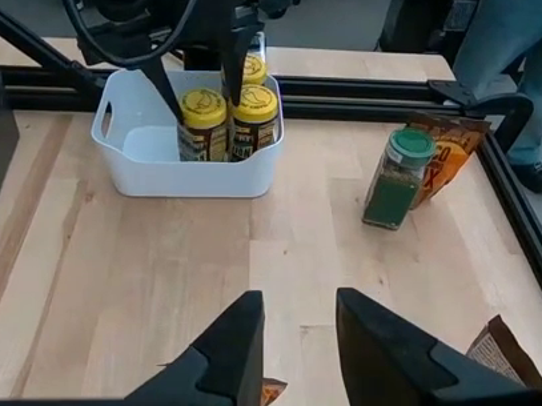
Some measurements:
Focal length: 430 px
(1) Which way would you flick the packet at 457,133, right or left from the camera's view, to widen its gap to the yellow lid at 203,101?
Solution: Right
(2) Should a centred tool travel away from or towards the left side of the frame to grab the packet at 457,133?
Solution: Away from
